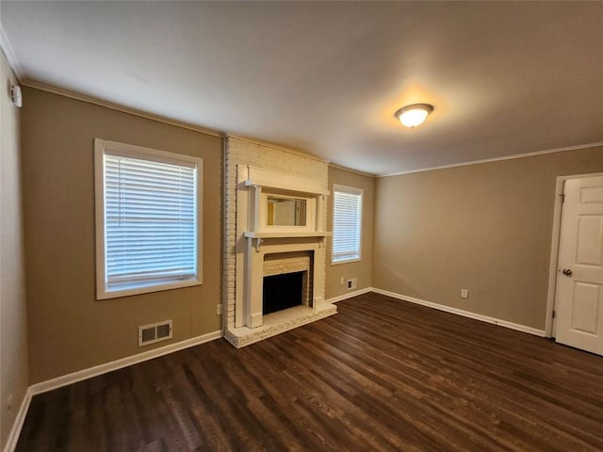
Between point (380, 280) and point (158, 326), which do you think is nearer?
point (158, 326)

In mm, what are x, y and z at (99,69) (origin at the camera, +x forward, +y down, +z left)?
(1736, -1133, 1459)

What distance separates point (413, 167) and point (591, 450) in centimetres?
377

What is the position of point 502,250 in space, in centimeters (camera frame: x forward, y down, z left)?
(361, 37, -302)

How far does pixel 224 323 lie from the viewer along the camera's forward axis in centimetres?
307

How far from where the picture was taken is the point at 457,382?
228 cm

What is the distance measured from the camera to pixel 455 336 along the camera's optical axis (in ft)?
10.5

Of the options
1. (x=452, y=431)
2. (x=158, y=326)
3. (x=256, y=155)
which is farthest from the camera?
(x=256, y=155)

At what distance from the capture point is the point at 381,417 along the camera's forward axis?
6.06 feet

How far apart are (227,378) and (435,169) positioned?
445 cm

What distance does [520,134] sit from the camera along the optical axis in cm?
272

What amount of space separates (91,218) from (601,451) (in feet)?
14.0

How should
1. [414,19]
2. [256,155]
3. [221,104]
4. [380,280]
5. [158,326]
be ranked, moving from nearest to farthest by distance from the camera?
[414,19], [221,104], [158,326], [256,155], [380,280]

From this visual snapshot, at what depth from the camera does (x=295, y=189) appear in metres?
3.41

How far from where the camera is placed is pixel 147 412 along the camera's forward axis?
1842mm

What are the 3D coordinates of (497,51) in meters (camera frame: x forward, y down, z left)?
(1.43, -1.04, -1.17)

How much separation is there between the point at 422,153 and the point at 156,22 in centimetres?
339

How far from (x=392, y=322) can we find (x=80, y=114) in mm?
4396

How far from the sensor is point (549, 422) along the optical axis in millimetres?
1838

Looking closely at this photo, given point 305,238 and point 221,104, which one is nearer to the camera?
point 221,104

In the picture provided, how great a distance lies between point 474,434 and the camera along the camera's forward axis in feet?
5.62

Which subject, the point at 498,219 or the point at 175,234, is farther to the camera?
the point at 498,219

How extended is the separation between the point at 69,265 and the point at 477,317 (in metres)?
5.25
